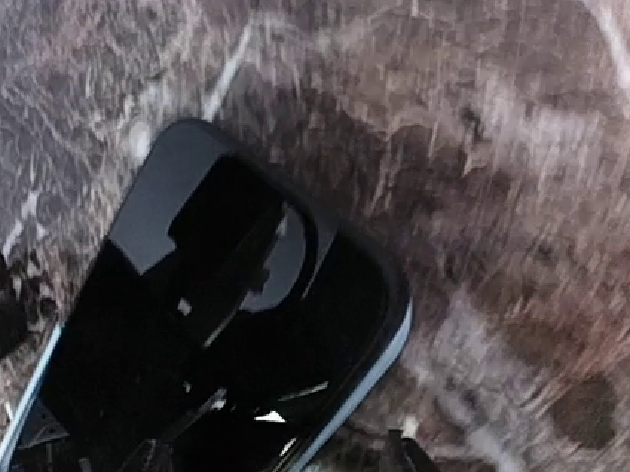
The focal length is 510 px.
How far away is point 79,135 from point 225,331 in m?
0.089

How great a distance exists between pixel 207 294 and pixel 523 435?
76mm

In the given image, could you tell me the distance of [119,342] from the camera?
118mm

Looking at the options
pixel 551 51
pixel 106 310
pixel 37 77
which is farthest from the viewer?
pixel 37 77

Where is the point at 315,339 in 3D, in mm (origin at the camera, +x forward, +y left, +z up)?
(100, 0, -20)

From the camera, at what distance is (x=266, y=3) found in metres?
0.127

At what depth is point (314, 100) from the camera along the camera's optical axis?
121mm

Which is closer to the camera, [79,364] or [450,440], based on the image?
[450,440]

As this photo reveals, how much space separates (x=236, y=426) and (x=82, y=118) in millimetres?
109

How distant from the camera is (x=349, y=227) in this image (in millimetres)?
100

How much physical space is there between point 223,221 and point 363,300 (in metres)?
0.035

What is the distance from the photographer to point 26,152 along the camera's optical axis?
0.527ft

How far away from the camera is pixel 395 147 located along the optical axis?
113 millimetres

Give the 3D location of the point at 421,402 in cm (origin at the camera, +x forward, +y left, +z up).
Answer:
(10.7, -2.4, -3.7)

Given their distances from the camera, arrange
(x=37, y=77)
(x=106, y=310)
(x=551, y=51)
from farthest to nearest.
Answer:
1. (x=37, y=77)
2. (x=106, y=310)
3. (x=551, y=51)

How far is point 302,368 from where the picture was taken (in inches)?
3.95

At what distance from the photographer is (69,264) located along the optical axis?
14.8cm

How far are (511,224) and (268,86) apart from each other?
0.068m

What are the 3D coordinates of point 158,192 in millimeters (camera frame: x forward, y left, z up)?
(117, 37, 10)

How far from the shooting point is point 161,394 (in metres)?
0.111

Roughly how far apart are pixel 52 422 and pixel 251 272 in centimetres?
8.3

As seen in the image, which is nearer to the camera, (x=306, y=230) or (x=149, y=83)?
(x=306, y=230)

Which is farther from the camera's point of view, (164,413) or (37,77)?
(37,77)
